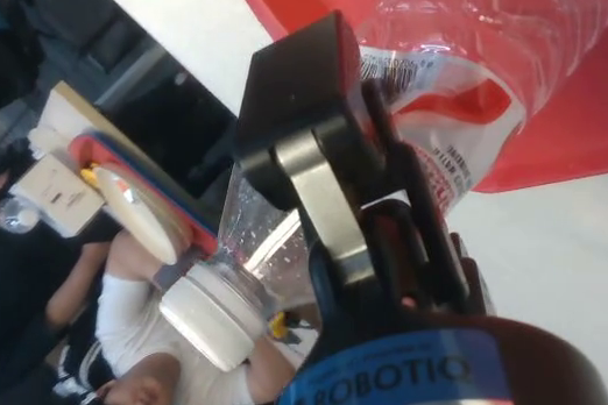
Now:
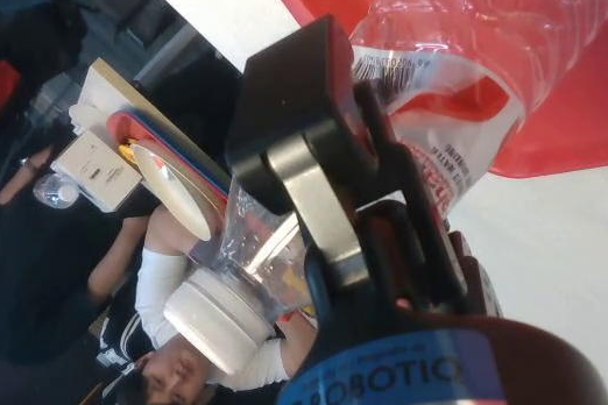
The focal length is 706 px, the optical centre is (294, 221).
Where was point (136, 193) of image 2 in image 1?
[98, 218]
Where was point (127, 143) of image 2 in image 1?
[89, 167]
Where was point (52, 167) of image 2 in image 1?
[12, 191]
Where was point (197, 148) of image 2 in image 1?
[161, 171]
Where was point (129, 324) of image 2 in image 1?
[90, 352]
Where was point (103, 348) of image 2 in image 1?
[61, 377]
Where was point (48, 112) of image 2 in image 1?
[2, 139]
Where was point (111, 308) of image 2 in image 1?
[69, 337]
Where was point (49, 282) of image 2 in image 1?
[6, 310]
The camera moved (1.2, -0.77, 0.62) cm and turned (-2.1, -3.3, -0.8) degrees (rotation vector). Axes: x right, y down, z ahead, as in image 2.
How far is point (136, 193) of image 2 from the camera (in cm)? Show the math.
Match in image 1: (98, 218)
Lens distortion: small
Without the rotation = (98, 218) rotated by (2.1, 3.3, 0.8) degrees = (141, 190)
Shift in x = 141 - 136 = 5 px, too small to triangulate
Depth ≈ 209.8 cm
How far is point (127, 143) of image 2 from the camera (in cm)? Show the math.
Match in image 1: (89, 167)
Lens distortion: small
Without the rotation = (89, 167) rotated by (2.1, 3.3, 0.8) degrees = (133, 139)
Shift in x = 133 - 127 = 6 px, too small to triangulate
Depth ≈ 139.5 cm
